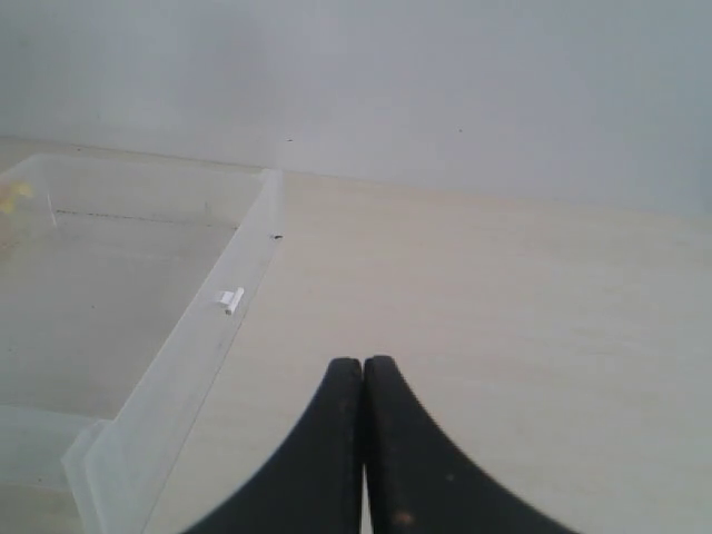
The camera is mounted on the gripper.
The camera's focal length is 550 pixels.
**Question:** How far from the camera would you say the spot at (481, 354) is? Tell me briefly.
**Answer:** I'd estimate 427 mm.

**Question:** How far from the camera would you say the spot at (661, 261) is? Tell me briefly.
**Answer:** I'd estimate 577 mm.

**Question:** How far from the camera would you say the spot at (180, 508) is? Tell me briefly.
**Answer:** I'd estimate 303 mm.

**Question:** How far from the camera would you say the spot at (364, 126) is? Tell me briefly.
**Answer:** I'd estimate 669 mm.

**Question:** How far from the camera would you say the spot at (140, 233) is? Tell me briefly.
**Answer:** I'd estimate 542 mm.

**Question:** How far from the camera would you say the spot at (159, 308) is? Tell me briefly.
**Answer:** I'd estimate 445 mm.

